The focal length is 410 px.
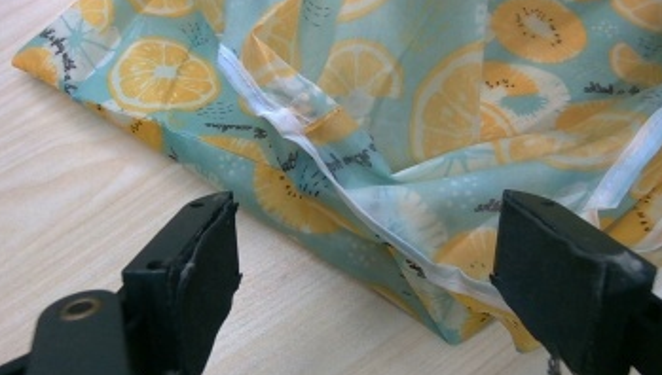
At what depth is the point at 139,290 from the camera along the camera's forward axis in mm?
67

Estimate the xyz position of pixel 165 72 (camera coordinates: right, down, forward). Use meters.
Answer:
(-0.085, -0.059, 0.212)

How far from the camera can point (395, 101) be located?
0.149 meters

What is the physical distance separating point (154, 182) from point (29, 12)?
14.7 cm

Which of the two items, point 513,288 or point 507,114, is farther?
point 507,114

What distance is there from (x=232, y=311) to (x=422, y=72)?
11.8 centimetres

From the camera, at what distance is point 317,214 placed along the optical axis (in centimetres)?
16.3

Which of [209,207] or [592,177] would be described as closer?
[209,207]

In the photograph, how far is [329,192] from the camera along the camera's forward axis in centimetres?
13.0

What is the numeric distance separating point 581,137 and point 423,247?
0.238 ft

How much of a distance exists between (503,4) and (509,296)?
0.194 meters

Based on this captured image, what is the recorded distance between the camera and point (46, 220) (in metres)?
0.190

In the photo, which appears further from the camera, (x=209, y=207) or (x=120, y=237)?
(x=120, y=237)

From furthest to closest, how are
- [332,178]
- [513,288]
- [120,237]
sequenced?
[120,237], [332,178], [513,288]

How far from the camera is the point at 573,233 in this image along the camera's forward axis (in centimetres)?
7.3

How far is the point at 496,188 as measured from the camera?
13.0cm

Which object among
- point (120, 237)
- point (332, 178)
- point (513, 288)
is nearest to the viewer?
point (513, 288)

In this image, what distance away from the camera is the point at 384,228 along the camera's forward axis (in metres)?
0.123

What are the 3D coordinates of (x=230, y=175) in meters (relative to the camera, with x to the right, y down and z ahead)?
(-0.043, -0.005, 0.177)

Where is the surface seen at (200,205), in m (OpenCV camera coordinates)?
(-0.030, 0.004, 0.095)

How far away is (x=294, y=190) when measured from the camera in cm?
16.7

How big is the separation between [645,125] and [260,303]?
154 millimetres
